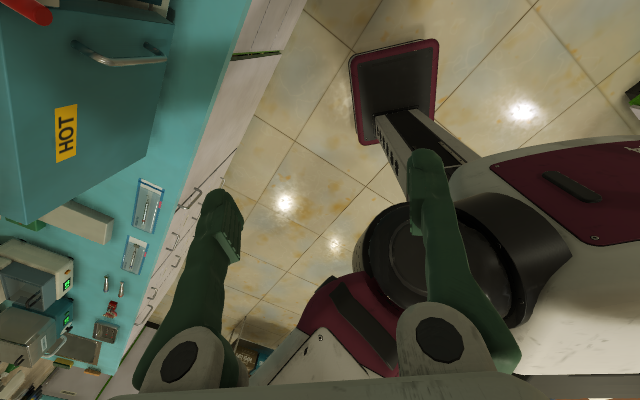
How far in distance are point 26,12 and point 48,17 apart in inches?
0.49

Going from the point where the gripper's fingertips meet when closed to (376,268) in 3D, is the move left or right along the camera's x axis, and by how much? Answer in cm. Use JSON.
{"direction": "right", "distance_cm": 4.5}

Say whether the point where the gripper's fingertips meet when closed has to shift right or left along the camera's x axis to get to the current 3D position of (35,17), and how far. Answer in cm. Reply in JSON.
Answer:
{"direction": "left", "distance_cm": 23.1}

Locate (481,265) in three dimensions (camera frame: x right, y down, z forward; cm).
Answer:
(12.2, 4.9, 17.0)

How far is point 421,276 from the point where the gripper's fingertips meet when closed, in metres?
0.104

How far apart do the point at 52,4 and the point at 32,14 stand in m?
0.055

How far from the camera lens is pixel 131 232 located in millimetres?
790

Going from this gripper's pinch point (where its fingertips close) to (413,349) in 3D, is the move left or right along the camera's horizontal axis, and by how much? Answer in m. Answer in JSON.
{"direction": "right", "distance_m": 0.021}

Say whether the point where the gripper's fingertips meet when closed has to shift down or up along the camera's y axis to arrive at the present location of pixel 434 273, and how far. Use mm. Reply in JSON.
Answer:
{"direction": "down", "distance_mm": 27}

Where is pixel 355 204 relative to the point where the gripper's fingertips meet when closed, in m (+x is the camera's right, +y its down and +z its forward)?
(0.275, 0.041, 1.606)

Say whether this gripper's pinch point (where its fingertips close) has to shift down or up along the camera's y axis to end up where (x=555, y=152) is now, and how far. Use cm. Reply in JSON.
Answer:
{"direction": "up", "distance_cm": 4.8}

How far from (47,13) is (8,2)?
21 millimetres

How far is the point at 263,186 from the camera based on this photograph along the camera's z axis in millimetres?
1694

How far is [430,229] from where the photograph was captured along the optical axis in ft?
0.266

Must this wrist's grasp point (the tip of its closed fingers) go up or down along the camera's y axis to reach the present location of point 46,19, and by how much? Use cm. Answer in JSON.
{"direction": "up", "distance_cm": 14.7}

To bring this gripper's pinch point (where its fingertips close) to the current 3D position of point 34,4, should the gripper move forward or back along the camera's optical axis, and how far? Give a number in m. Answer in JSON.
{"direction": "forward", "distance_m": 0.046}

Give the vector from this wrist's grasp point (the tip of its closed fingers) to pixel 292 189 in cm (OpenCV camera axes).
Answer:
(-20.5, -7.3, 156.0)

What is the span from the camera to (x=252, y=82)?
2.928 ft

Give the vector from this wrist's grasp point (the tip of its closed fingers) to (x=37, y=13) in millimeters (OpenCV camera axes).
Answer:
(-229, -146, 48)

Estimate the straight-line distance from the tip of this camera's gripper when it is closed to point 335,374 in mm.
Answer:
129
